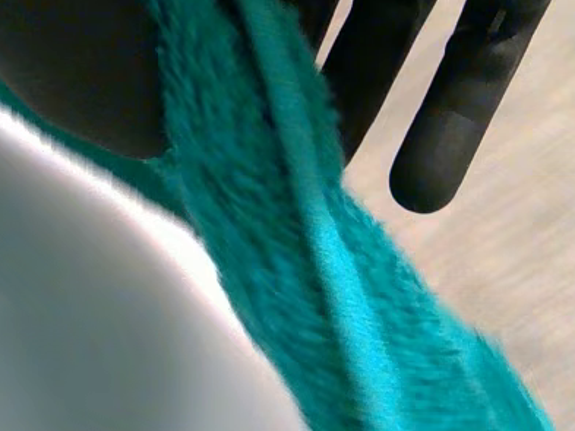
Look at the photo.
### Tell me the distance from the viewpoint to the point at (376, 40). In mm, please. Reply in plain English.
Measured from the camera, the point at (376, 40) is 147 millimeters away.

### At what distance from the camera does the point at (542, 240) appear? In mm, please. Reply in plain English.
The point at (542, 240) appears at a camera distance of 541 millimeters.

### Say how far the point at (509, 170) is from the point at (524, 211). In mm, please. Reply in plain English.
The actual distance between the point at (509, 170) and the point at (524, 211) is close to 40 millimeters.

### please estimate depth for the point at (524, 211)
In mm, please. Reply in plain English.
In camera coordinates, the point at (524, 211) has a depth of 544 millimeters.

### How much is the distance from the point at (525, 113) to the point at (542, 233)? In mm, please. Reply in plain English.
The estimated distance from the point at (542, 233) to the point at (525, 113) is 111 millimeters.

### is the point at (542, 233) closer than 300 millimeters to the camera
no

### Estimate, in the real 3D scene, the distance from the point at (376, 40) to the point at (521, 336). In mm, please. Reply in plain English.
distance from the point at (376, 40) to the point at (521, 336) is roughly 471 millimeters

